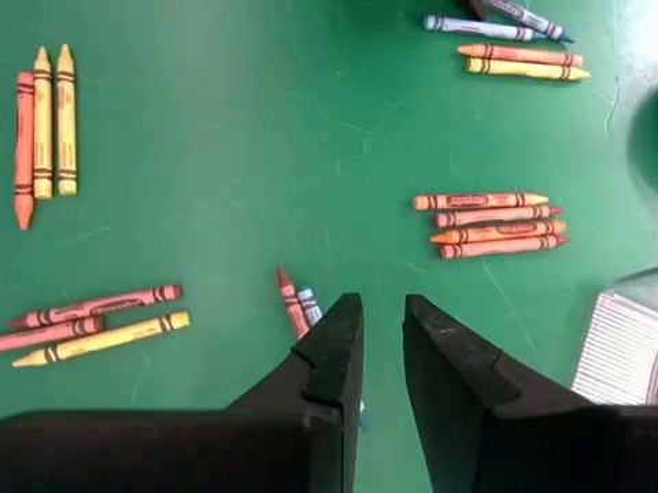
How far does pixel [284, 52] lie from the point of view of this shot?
Roughly 291 mm.
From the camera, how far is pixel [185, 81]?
Roughly 281 mm.
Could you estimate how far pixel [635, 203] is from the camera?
Roughly 303 mm.
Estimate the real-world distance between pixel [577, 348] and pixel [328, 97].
Roughly 231 mm.
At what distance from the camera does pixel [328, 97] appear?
Roughly 290 mm.
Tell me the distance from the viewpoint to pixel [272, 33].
Roughly 292 mm.
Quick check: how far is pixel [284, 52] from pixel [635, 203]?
Roughly 264 mm.
